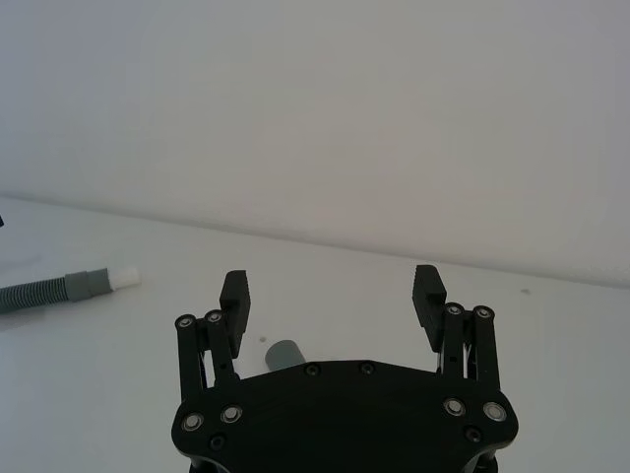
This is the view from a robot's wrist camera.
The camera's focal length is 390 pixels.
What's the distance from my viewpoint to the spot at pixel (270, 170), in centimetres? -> Approx. 46.0 cm
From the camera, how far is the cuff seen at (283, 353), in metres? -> Approx. 0.330 m
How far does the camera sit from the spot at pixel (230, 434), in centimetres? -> Approx. 9.9 cm
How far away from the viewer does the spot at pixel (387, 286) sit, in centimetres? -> Approx. 42.6 cm
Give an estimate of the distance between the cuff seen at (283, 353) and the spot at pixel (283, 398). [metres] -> Approx. 0.229 m
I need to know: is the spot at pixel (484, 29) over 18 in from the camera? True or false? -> False
